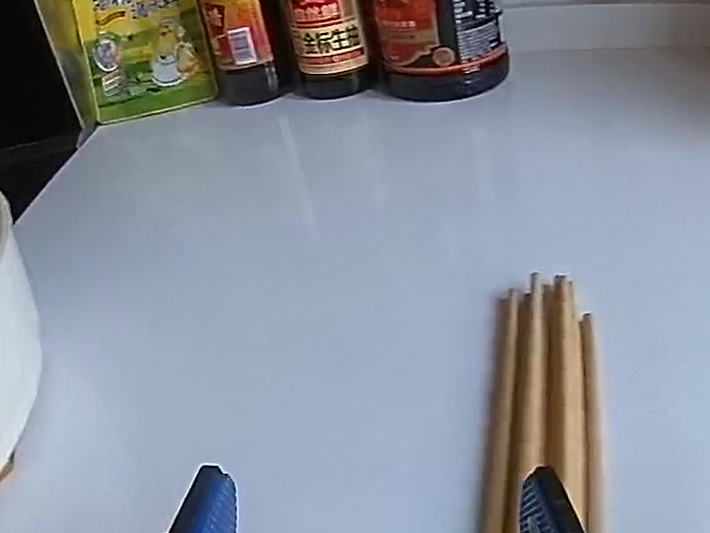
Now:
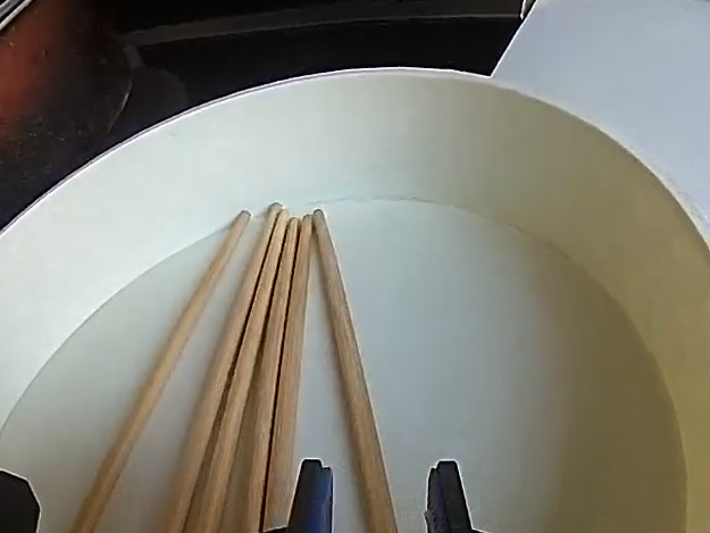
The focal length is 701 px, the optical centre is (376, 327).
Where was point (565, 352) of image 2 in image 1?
hidden
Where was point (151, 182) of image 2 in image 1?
out of view
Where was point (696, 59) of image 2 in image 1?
[173, 150]
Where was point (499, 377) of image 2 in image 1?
out of view
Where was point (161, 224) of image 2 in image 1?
out of view
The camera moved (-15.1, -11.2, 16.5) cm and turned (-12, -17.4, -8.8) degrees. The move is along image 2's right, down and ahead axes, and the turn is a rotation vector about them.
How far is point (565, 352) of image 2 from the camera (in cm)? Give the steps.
Same point in image 1: hidden, so can't triangulate
Depth ~ 21.7 cm
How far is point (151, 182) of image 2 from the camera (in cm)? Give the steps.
Same point in image 1: out of view, so can't triangulate
Depth ~ 28.5 cm
